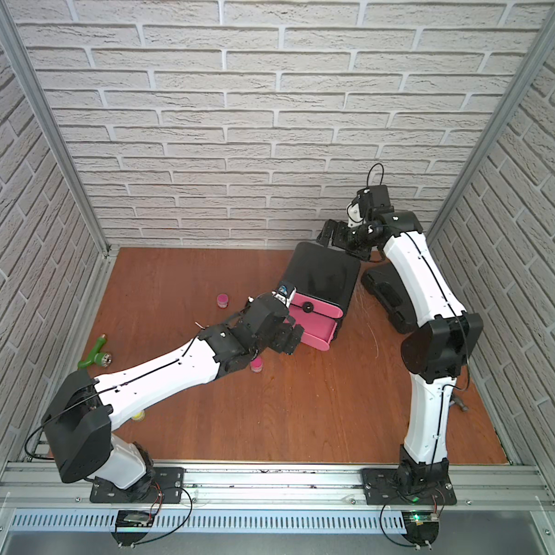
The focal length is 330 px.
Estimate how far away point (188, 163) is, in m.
1.016
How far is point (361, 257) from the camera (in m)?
0.837
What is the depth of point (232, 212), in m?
1.147
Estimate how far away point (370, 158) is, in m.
0.997
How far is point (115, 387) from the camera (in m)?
0.450
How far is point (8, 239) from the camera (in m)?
0.764
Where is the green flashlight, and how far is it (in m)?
(96, 357), 0.924 m
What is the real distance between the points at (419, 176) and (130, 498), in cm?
114.2
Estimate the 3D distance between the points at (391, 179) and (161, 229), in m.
0.791
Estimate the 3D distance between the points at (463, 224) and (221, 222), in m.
0.781
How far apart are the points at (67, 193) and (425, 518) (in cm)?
125.4
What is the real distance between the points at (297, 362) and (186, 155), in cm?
68.4
